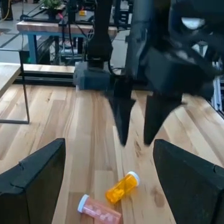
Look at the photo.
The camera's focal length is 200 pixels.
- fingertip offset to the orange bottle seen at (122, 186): right by 1.4 in / down by 7.0 in / forward by 7.3 in
